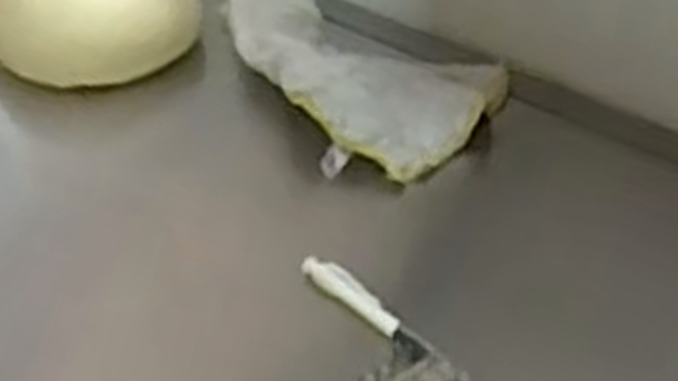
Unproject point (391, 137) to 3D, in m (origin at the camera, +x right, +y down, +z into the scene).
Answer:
(0.033, -0.033, 0.907)

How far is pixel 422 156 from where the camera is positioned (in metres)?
0.904

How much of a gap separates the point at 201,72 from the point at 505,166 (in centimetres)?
22.4

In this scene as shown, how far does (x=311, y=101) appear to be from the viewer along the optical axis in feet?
3.010

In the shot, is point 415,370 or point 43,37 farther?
point 43,37

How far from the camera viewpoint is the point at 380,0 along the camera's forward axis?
109.3cm

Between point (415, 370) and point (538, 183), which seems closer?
point (415, 370)

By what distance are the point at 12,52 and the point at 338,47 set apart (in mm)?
214

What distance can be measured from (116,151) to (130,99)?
57mm

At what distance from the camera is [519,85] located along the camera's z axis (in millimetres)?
994

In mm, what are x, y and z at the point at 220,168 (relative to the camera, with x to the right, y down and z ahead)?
(-74, -14, 943)

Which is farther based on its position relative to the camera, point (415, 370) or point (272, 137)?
point (272, 137)

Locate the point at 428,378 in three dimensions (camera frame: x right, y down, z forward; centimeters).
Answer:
(4.3, 8.9, 69.8)

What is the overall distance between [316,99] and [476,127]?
0.349 ft

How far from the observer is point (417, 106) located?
92.5 centimetres

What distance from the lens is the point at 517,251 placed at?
981 millimetres

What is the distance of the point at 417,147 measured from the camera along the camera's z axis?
0.905 m

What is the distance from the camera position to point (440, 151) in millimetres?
909

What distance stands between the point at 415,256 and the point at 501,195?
9.4 cm

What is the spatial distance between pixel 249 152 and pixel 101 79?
12.1 cm

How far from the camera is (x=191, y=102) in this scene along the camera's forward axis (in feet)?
3.290
